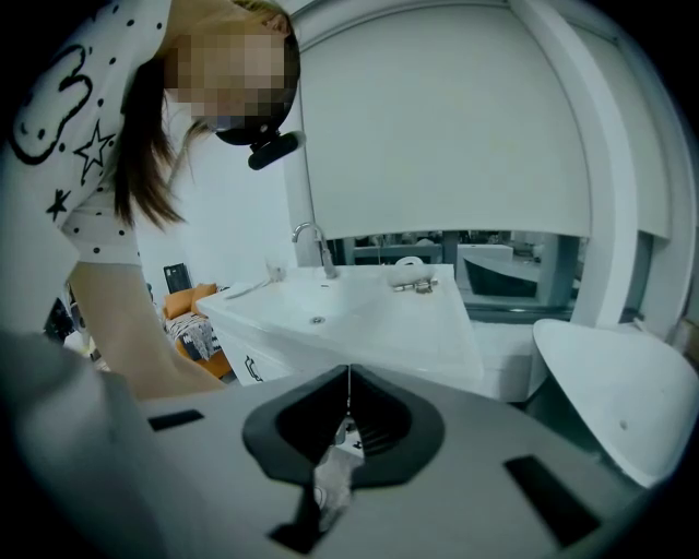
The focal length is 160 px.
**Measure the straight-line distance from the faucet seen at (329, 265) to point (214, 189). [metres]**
Roughly 1.437 meters in a straight line.

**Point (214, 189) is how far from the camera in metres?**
Looks like 1.116 meters.

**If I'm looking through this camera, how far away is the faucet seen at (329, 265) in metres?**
Roughly 0.687 meters.

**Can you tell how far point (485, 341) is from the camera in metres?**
It's roughly 0.677 meters from the lens.

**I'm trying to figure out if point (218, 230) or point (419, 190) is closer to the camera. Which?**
Point (419, 190), I think.

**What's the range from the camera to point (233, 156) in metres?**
It's 0.901 meters away.

